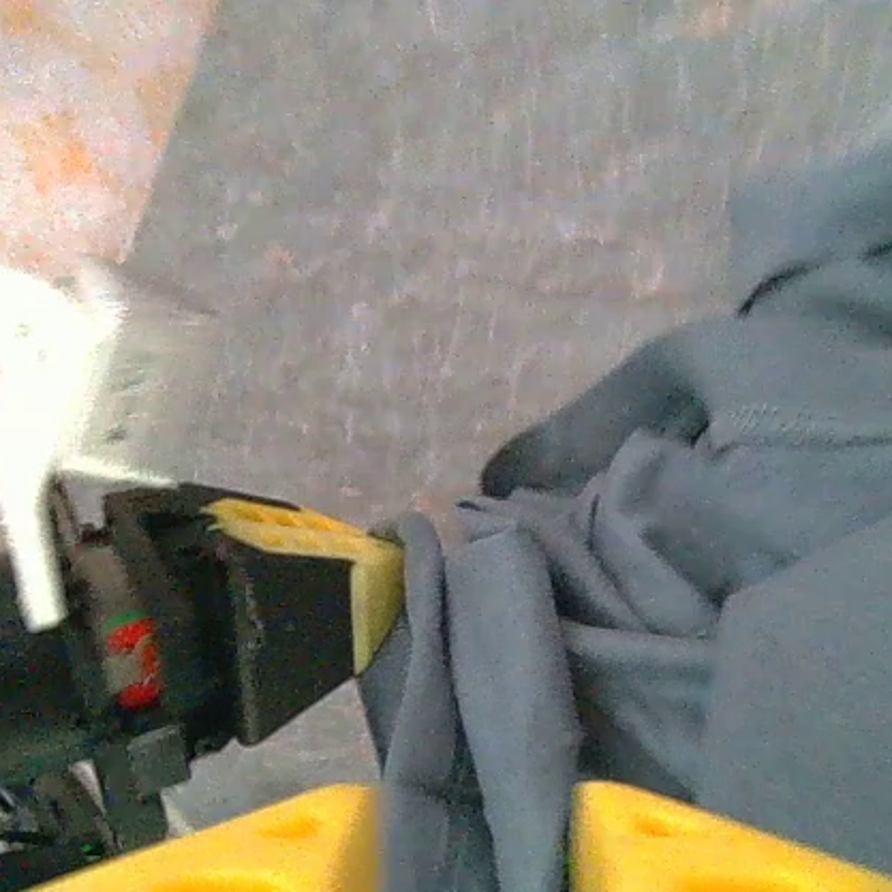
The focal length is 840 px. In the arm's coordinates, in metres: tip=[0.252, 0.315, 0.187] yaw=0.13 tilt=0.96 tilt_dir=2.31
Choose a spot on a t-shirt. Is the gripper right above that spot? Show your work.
T-shirt: at (811, 535)
Spot straight below the gripper: (882, 778)
Error right in the image ≈ 0.011 m, ignoring height (the point only appears left of the landing spot because of the viewpoint)
Error up in the image ≈ 0.049 m
Image right, in the arm's axes = (cos(yaw), sin(yaw)) = (cos(0.13), sin(0.13)) = (0.992, 0.130)
Image up, in the arm's axes = (-sin(yaw), cos(yaw)) = (-0.130, 0.992)
Move = error right × image right + error up × image up = 0.011 × (0.992, 0.130) + 0.049 × (-0.130, 0.992) = (0.005, 0.050) m
New position = tip + move = (0.252, 0.315) + (0.005, 0.050) = (0.257, 0.365) m
Distance to move = √(0.005² + 0.050²) = 0.050 m
Lined up (within 0.02 m)? 0.050 ≥ 0.02, so no
